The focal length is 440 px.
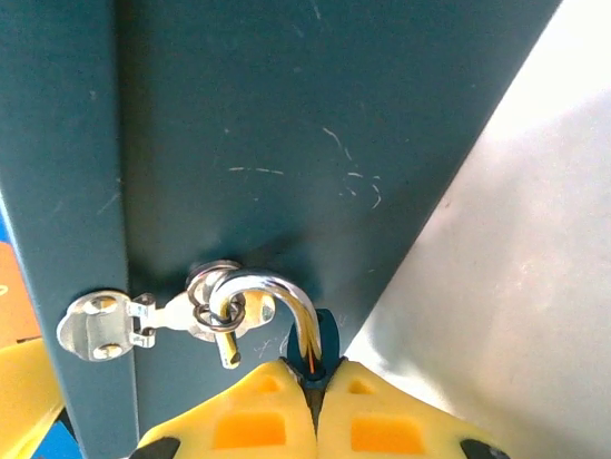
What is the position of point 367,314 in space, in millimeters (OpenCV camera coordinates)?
(17, 23, 119)

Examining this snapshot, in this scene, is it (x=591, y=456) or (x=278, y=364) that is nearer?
(x=591, y=456)

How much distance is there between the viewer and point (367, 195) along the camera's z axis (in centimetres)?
8.2

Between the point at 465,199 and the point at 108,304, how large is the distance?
0.231 ft

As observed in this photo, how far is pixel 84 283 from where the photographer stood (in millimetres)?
77

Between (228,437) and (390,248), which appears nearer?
(228,437)

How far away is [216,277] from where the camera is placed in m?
0.082

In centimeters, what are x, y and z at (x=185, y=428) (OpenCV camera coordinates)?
(-1.8, 3.1, 6.7)

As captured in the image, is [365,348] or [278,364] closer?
[278,364]

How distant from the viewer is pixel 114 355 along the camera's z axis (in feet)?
0.306

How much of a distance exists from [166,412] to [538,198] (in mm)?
116

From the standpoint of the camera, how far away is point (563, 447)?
0.066 meters

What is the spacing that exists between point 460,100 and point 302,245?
0.039 metres

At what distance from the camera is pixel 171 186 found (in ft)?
0.221

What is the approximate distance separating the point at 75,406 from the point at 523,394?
10.6 centimetres

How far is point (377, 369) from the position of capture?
11.7 cm

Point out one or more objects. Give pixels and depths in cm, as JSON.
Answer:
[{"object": "Starry-Night box", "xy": [295, 113], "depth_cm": 6.4}, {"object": "thin brass-coloured key", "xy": [228, 351], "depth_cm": 9.2}, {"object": "silver hasp", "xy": [99, 323], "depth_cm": 8.4}, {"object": "small teal padlock", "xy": [324, 349], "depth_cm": 9.1}]

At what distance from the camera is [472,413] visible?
8.4cm
